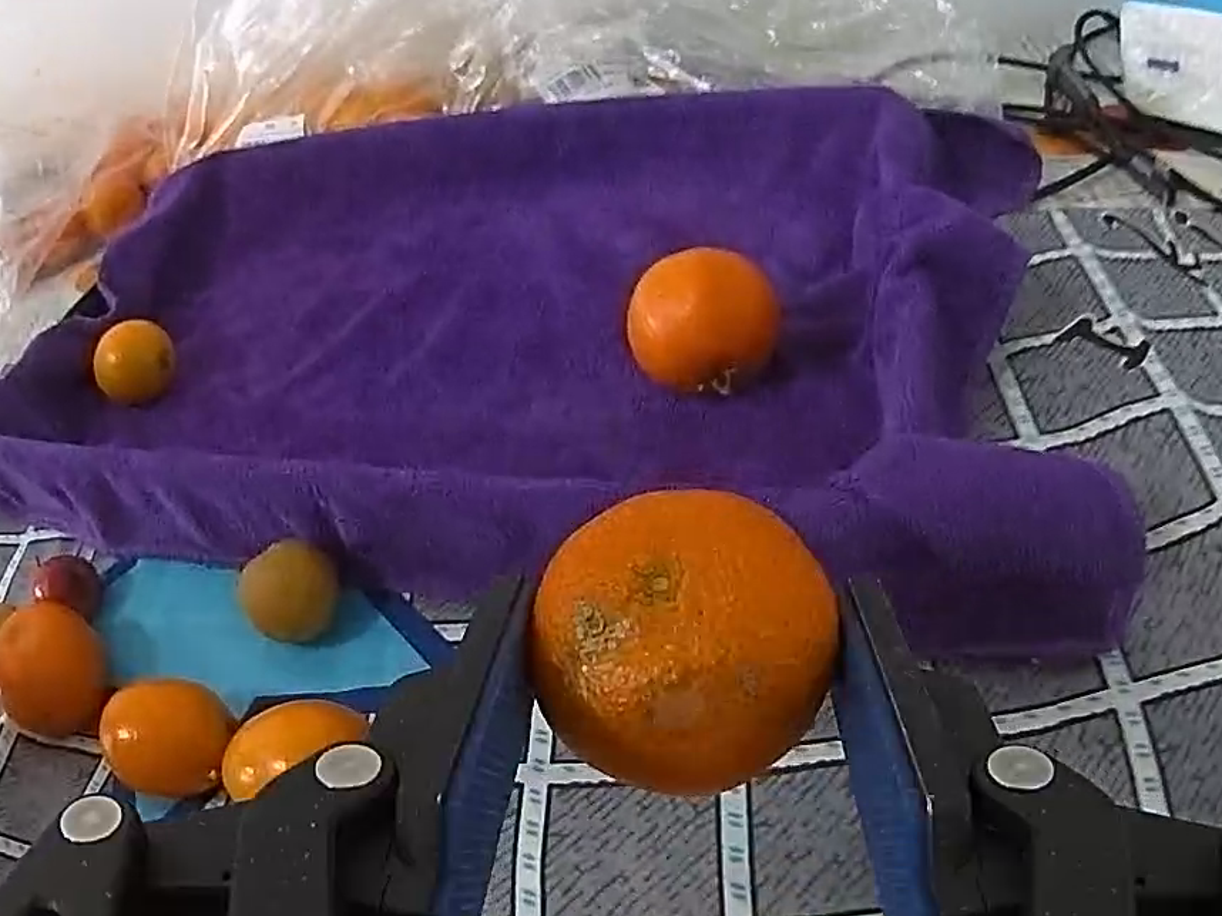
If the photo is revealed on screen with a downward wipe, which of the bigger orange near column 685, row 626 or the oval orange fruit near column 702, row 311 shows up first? the oval orange fruit
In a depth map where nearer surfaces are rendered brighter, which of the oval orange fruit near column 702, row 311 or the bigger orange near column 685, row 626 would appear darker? the oval orange fruit
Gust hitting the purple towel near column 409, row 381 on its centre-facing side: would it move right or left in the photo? left
